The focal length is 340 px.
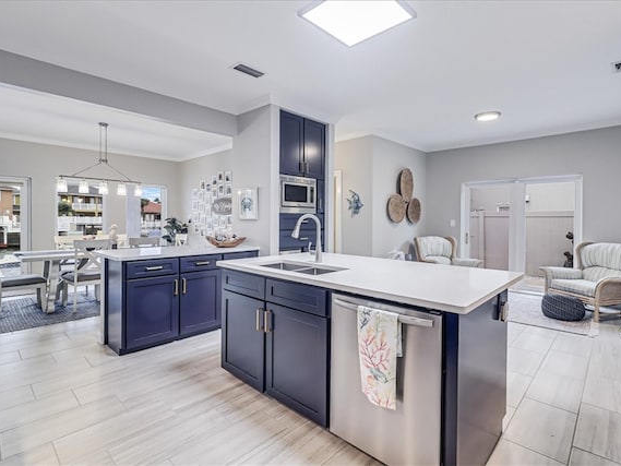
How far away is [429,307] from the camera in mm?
1437

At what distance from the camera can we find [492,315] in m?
1.74

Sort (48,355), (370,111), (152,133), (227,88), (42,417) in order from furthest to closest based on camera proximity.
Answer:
(152,133) > (370,111) > (227,88) > (48,355) > (42,417)

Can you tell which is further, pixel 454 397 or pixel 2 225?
pixel 2 225

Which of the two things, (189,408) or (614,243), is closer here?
(189,408)

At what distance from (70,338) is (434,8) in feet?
14.1

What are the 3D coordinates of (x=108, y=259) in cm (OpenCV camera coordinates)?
(-190, 25, 323)

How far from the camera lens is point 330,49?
282 cm

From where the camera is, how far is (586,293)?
13.8ft

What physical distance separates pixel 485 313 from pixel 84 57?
3616mm

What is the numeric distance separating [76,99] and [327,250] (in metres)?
3.30

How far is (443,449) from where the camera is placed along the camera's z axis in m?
1.45

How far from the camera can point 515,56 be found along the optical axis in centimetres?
293

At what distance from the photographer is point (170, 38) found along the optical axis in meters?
2.69

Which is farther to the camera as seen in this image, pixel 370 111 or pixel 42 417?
pixel 370 111

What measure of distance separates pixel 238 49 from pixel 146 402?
276cm

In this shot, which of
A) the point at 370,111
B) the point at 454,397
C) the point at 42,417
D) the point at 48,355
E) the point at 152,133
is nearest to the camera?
the point at 454,397

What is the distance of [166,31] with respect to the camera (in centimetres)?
259

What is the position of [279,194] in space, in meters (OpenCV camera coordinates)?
(-0.36, -0.45, 4.06)

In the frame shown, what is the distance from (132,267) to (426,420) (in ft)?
8.73

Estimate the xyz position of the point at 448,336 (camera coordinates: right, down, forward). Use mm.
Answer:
(573, 431, 1420)

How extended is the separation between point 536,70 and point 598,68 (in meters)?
0.54

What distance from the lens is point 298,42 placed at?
8.90ft
